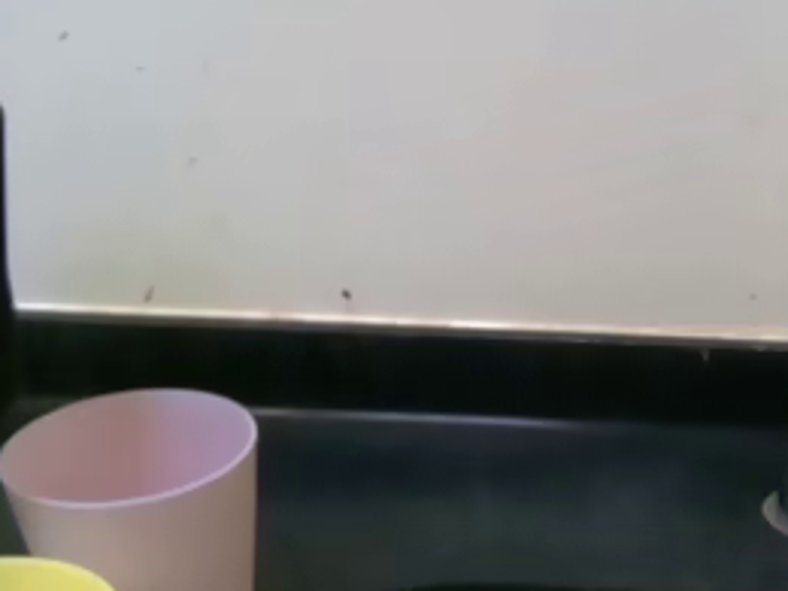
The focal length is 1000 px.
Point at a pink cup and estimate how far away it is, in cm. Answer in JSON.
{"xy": [128, 468], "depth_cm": 33.5}
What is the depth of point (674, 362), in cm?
48.5
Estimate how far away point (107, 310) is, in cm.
49.3
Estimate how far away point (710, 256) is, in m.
0.479
